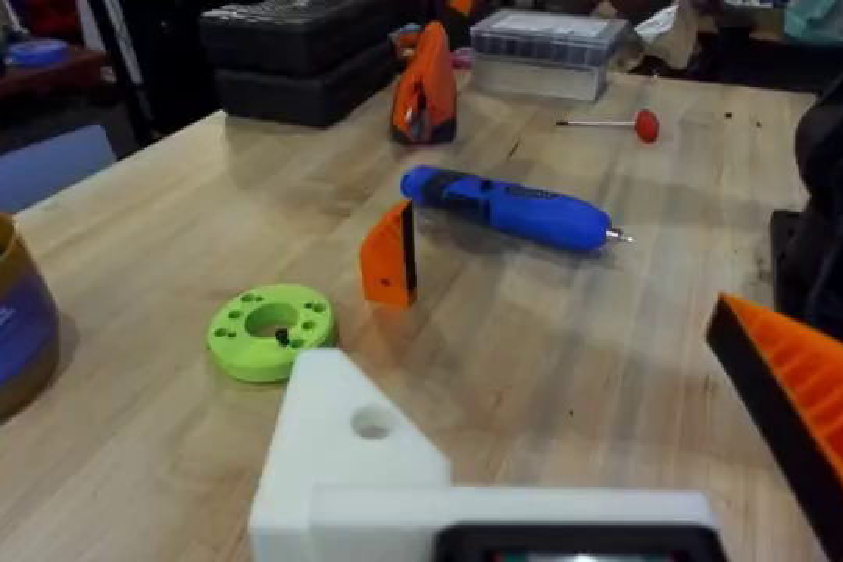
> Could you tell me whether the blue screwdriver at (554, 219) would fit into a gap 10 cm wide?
Yep
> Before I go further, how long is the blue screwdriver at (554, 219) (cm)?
22 cm
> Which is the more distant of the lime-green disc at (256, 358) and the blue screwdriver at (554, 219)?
The blue screwdriver
